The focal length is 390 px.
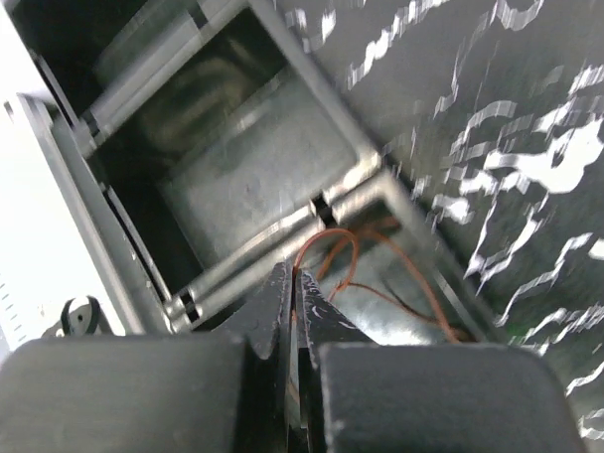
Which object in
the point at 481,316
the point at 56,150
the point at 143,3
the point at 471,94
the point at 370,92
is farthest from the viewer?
the point at 56,150

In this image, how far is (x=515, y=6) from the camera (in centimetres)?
22.2

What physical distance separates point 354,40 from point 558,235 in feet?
0.566

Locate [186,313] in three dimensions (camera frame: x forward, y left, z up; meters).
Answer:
(0.203, 0.061, -0.046)

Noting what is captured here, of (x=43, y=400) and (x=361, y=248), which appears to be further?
(x=361, y=248)

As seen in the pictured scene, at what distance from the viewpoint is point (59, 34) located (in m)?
0.280

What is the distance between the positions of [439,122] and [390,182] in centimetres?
9.3

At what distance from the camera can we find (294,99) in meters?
0.265

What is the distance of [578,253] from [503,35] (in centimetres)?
13.2

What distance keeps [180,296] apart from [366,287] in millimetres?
114

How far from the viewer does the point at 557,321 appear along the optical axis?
0.215m

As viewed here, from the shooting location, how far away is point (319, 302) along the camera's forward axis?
105 millimetres

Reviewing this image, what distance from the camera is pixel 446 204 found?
9.23 inches

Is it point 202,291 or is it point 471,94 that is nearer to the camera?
point 202,291

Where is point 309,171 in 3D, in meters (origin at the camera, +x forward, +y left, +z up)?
(0.262, -0.005, 0.037)

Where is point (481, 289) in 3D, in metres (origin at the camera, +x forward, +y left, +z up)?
(0.228, -0.106, -0.037)

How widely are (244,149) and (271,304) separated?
0.193 metres

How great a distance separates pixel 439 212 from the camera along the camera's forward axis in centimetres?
23.6

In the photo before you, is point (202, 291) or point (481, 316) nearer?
point (481, 316)

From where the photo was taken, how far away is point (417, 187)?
9.46 inches

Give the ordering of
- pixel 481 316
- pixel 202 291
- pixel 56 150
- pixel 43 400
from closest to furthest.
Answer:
pixel 43 400, pixel 481 316, pixel 202 291, pixel 56 150

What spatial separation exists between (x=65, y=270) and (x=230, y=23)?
0.269 meters

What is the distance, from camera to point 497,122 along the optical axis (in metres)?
0.225
